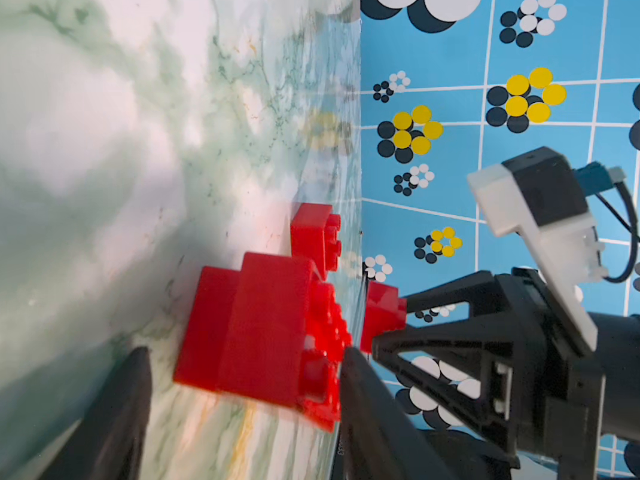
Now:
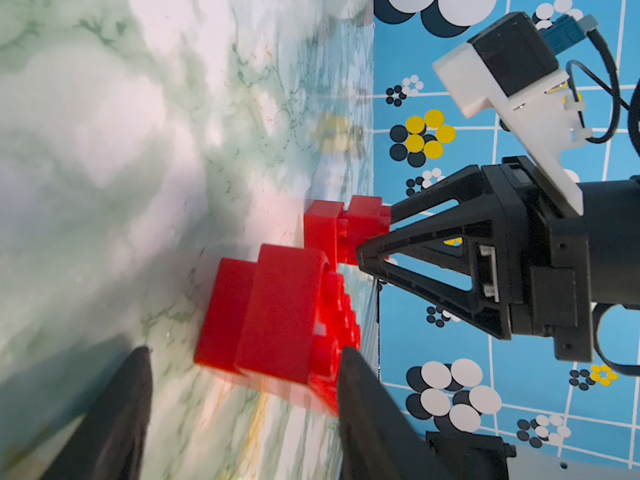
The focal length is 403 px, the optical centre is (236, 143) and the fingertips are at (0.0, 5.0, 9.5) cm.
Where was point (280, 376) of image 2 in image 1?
[268, 399]
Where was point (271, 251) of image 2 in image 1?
[255, 260]
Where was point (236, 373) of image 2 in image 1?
[219, 393]
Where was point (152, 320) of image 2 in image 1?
[124, 340]
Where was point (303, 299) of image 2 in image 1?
[291, 312]
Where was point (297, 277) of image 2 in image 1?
[284, 288]
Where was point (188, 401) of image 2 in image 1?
[167, 424]
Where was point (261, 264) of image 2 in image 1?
[245, 274]
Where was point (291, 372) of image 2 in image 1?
[280, 394]
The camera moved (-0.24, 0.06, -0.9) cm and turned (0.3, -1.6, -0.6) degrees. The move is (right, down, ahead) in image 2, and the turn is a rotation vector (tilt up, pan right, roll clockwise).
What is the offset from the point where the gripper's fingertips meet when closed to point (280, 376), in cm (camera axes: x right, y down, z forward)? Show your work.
In image 1: (268, 399)
Lens distortion: small
With the camera's turn undone = (268, 399) rotated by (-0.3, 1.6, 0.6) degrees = (277, 403)
Shift in y = 403 - 376 = 27 px
Pixels from centre = 403 - 143 = 260 px
Depth = (focal length * move down - pixels from centre * move ahead) / shift = (403 * 0.06 - 260 * (-0.9)) / 27 = (24.18 - (-234)) / 27 = 258.18 / 27 = 9.6 cm
Right of the camera ~ 1.0 cm
Down from the camera ~ 5.2 cm
Offset = (right, down, depth) - fingertips = (1.0, 5.2, 9.6) - (0.0, 5.0, 9.5) = (1.0, 0.2, 0.1) cm
Would the fingertips close on that exact spot? yes
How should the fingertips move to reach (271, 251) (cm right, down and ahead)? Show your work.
In image 1: (255, 260)
Lens distortion: small
With the camera's turn undone = (255, 260) rotated by (-0.3, 1.6, 0.6) degrees = (265, 263)
Shift in y = 263 - 251 = 12 px
Pixels from centre = 263 - 143 = 120 px
Depth = (focal length * move down - pixels from centre * move ahead) / shift = (403 * 0.06 - 120 * (-0.9)) / 12 = (24.18 - (-108)) / 12 = 132.18 / 12 = 11.0 cm
Right of the camera ~ 1.0 cm
Down from the camera ~ 2.8 cm
Offset = (right, down, depth) - fingertips = (1.0, 2.8, 11.0) - (0.0, 5.0, 9.5) = (1.0, -2.2, 1.5) cm
Would the fingertips close on that exact spot? no
